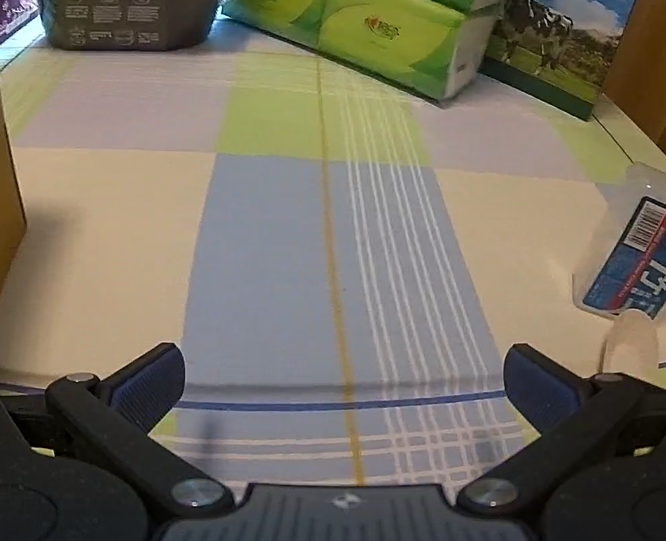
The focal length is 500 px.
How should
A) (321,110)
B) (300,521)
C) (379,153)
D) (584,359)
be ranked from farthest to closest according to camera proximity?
(321,110) → (379,153) → (584,359) → (300,521)

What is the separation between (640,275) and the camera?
0.767ft

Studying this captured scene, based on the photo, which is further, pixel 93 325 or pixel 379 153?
pixel 379 153

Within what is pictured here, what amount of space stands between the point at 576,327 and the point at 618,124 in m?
0.337

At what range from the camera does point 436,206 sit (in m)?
0.309

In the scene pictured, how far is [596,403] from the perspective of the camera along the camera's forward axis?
82mm

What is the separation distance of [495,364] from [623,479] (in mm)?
176

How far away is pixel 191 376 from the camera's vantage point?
0.200 meters

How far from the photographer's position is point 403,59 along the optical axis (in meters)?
0.397

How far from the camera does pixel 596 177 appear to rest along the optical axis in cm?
37.6

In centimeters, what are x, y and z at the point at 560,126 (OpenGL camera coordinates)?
(21.8, 13.5, -43.2)

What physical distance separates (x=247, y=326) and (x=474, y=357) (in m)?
0.106

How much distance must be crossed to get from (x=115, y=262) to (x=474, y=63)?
368mm

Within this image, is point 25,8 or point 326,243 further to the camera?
point 25,8

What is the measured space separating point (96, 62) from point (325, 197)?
0.849 ft

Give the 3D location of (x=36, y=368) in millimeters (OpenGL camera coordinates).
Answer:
(-125, -44, -184)

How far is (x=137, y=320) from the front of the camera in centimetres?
21.3

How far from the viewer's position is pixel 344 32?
0.414 metres

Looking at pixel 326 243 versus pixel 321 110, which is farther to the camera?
pixel 321 110

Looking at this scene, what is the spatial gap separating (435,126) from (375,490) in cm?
35.8

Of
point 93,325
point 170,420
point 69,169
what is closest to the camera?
point 170,420

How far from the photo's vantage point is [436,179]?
0.330m

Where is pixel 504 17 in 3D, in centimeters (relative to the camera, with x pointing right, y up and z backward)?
(17.2, 25.1, -43.8)
